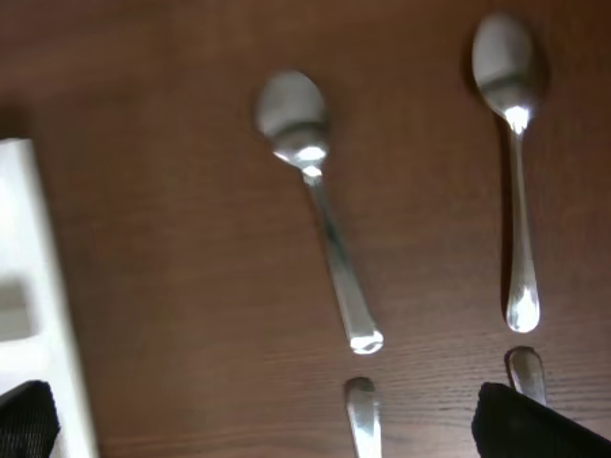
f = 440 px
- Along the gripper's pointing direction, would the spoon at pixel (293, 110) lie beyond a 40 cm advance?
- no
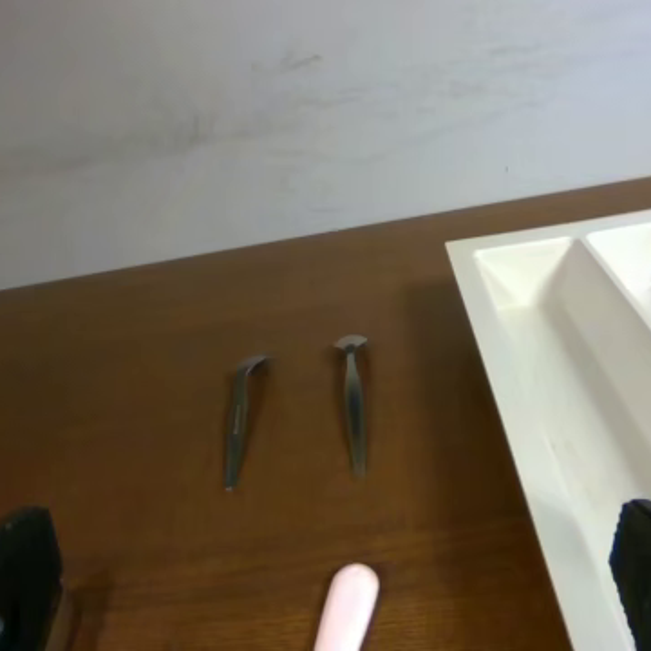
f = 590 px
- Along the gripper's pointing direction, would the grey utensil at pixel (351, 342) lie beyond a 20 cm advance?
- yes
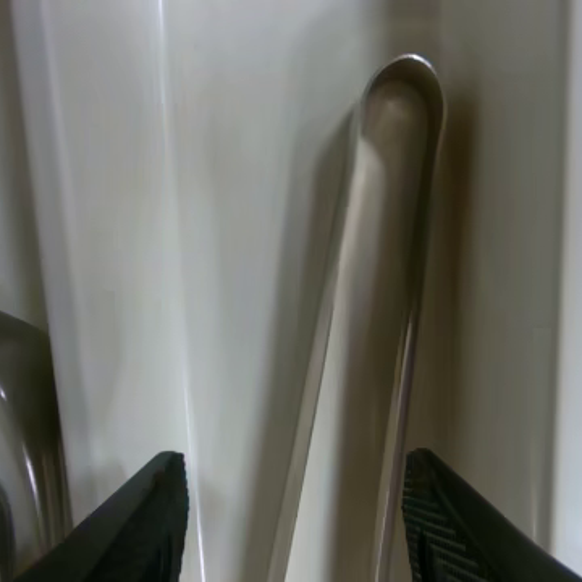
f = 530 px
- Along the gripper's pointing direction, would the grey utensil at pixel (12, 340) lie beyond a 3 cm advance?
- yes
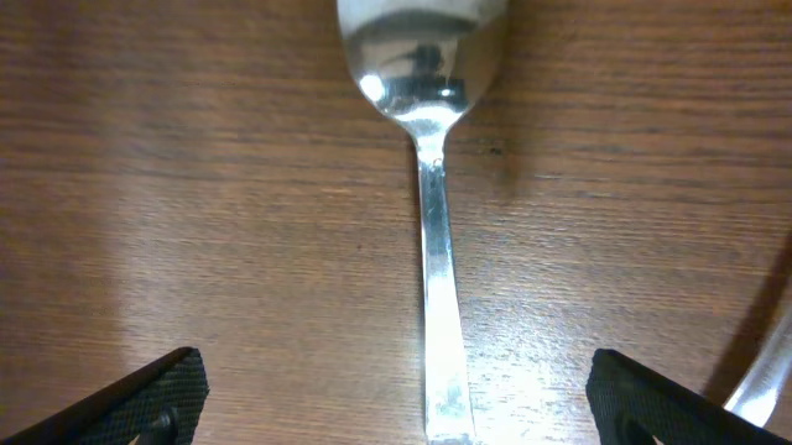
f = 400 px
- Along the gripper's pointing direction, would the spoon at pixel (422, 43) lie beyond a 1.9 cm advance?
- yes
